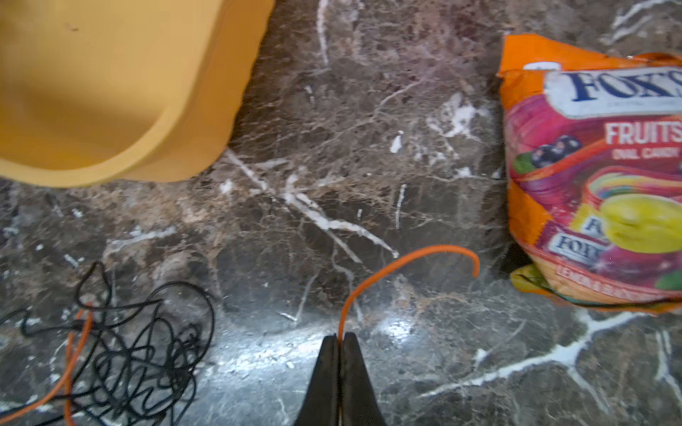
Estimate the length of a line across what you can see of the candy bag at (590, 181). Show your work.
Real size: about 14.3 cm
Opposite edges: (590, 51), (590, 304)
Apparent size = 304 - 51 = 253 px
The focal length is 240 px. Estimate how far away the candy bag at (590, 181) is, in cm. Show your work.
Distance from the camera = focal length * real size / apparent size = 240 * 14.3 / 253 = 13.6 cm
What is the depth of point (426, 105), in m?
0.158
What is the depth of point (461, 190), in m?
0.156
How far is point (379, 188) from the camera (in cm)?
15.4
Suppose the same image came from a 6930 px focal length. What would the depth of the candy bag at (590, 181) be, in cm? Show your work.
Distance from the camera = focal length * real size / apparent size = 6930 * 14.3 / 253 = 391.7 cm
